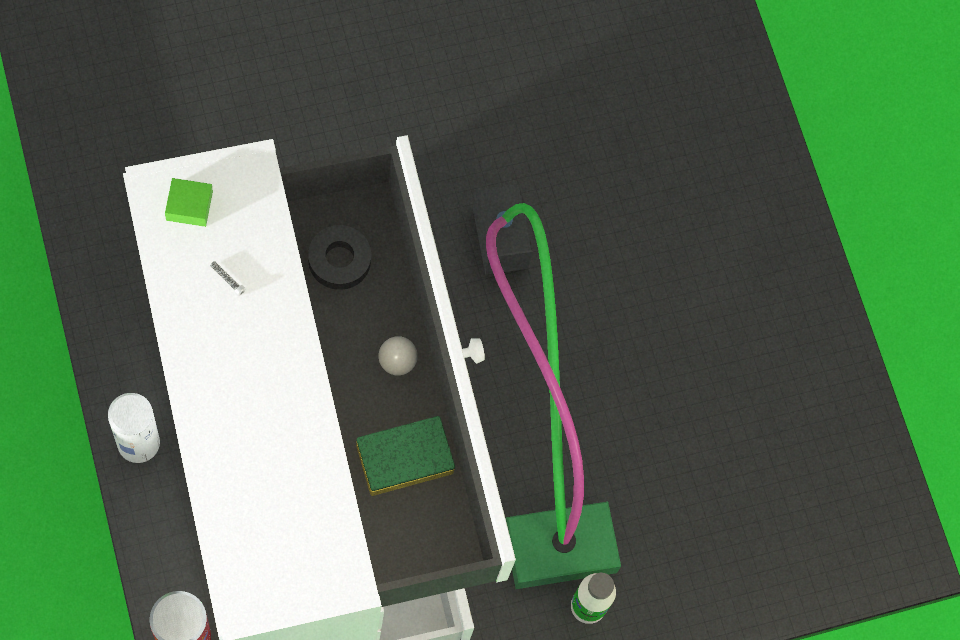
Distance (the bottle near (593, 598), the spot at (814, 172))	0.70 m
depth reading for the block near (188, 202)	2.19 m
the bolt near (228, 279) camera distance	2.18 m
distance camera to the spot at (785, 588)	2.62 m
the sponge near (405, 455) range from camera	2.23 m
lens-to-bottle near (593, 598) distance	2.48 m
